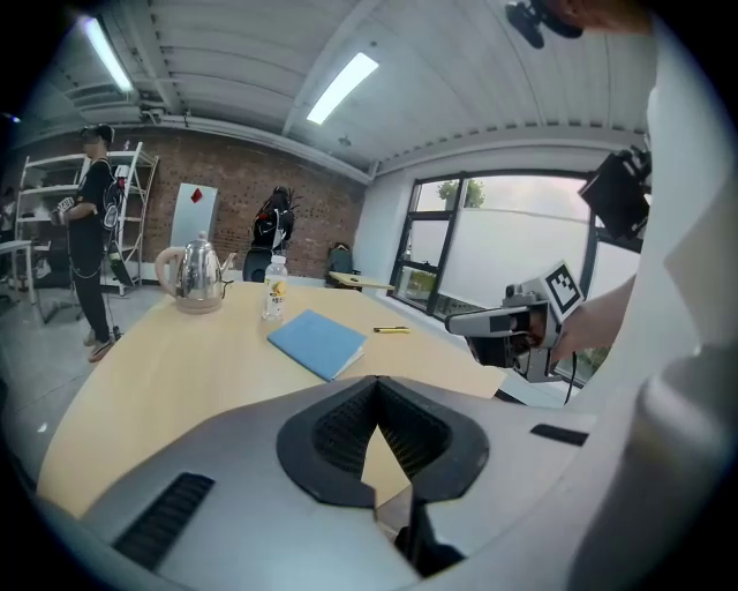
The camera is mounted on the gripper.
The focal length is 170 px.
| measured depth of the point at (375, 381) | 0.10m. |
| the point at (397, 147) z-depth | 2.27m. |
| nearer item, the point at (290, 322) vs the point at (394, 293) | The point at (290, 322). |
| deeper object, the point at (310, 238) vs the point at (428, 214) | The point at (310, 238). |
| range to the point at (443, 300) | 2.29m. |
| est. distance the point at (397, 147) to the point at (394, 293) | 2.47m. |
